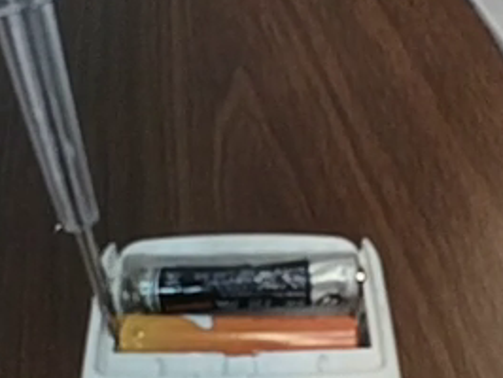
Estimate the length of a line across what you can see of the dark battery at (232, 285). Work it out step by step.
Physical size ≈ 4.5 cm
Endpoints: (121, 285), (360, 285)
Apparent size = 360 - 121 = 239 px
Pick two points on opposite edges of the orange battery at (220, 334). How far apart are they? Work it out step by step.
Physical size ≈ 4.2 cm
Endpoints: (121, 333), (358, 336)
Apparent size = √((358 - 121)² + (336 - 333)²) = 237 px
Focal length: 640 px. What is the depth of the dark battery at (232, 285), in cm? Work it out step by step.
Distance = focal length · physical size / apparent size = 640 · 4.5 / 239 = 12.1 cm
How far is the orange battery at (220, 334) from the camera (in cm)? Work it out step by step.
Distance = focal length · physical size / apparent size = 640 · 4.2 / 237 = 11.3 cm
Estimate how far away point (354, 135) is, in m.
0.184
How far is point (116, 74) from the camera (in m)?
0.242
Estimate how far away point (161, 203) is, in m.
0.196
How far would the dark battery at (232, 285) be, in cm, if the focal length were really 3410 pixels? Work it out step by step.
Distance = focal length · physical size / apparent size = 3410 · 4.5 / 239 = 64.2 cm
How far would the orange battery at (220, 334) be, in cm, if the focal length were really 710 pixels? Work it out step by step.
Distance = focal length · physical size / apparent size = 710 · 4.2 / 237 = 12.6 cm
